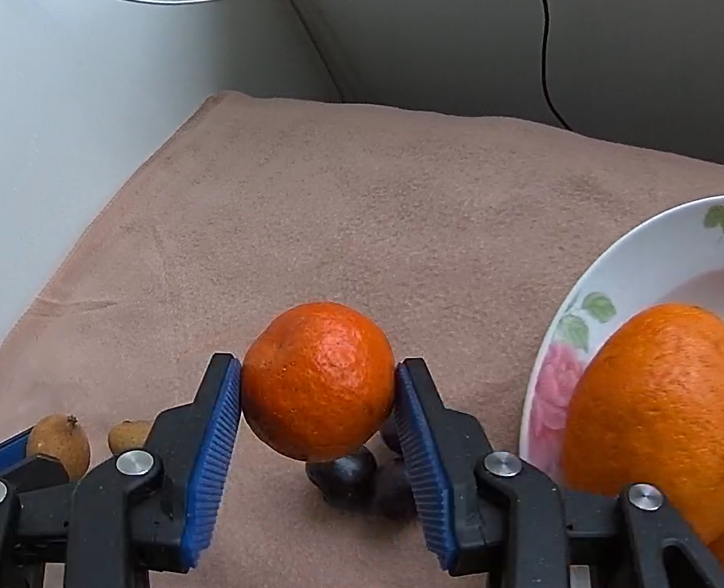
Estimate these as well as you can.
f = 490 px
distance from camera to the white floral plate seen at 558,348 - 161 mm
range to the dark fruits seen at 350,473 - 177 mm
farther one between pixel 352,134 and pixel 206,93 - Pixel 206,93
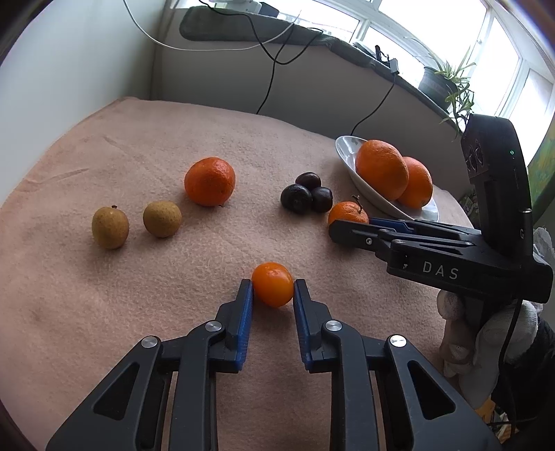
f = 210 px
distance from camera to pixel 313,51 - 322 mm
range to pixel 302,67 - 349 mm
farther one between the small kumquat seen at 272,283 and the pink cloth seen at 139,146 - The pink cloth
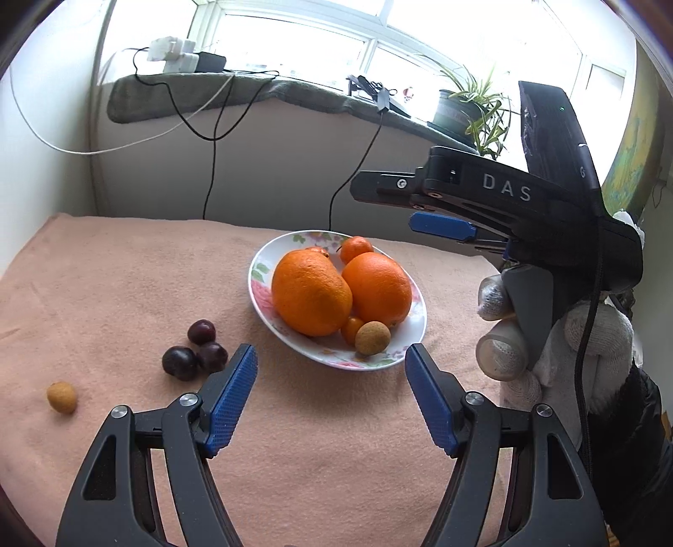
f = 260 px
distance from camera to pixel 398,294 - 220 mm
range to the pink cloth seen at 126,274 - 208 mm
farther one between pixel 381,184 and the plate seen at 261,269 - The plate seen at 261,269
